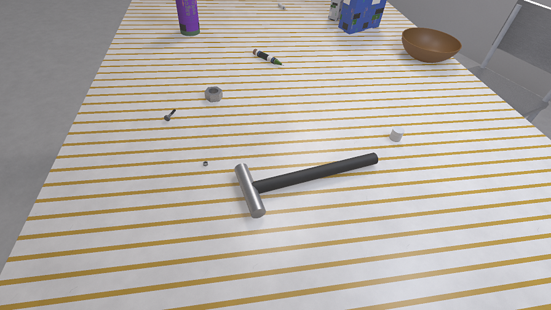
Q1. Which is farther out, the bowl seen at column 430, row 43 or the cylinder seen at column 396, row 133?
1: the cylinder
2: the bowl
A1. 2

Q2. Camera-to-marker seen at column 267, row 57 range?
1: 50.6 cm
2: 295.0 cm
3: 163.9 cm
4: 91.0 cm
A2. 4

Q3. Of the surface at column 280, row 3 and the surface at column 195, row 43, which lies nearer to the camera?
1: the surface at column 280, row 3
2: the surface at column 195, row 43
A3. 2

Q4. Calculate the distance from the cylinder seen at column 396, row 133 to the bowl seen at column 430, row 43.
1: 55.8 cm
2: 28.4 cm
3: 14.4 cm
A4. 1

Q5. Please report the distance between the lens and the nut seen at column 213, row 94.
1: 37.7 cm
2: 74.6 cm
A5. 2

Q6. Depth reading at the surface at column 286, row 186?
1: 81.8 cm
2: 56.5 cm
A6. 2

Q7. Order the surface at column 338, row 0 and the surface at column 43, row 197 by distance to the camera: which is closest?
1: the surface at column 338, row 0
2: the surface at column 43, row 197
A7. 2

